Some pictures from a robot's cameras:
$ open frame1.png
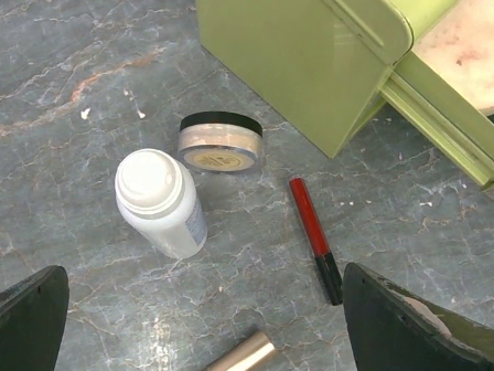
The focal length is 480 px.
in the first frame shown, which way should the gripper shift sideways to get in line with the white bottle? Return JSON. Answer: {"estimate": "left"}
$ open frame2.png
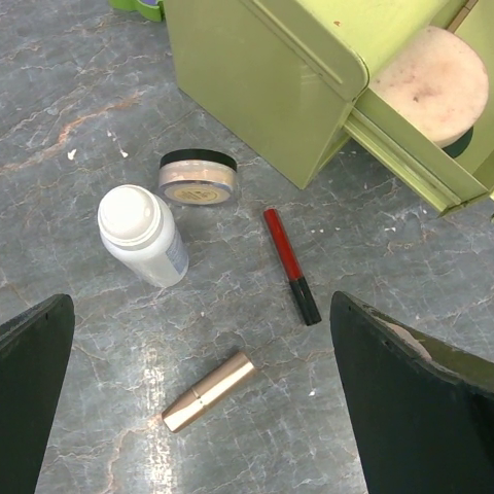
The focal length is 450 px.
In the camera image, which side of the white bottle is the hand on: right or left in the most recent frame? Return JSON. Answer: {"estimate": "right"}
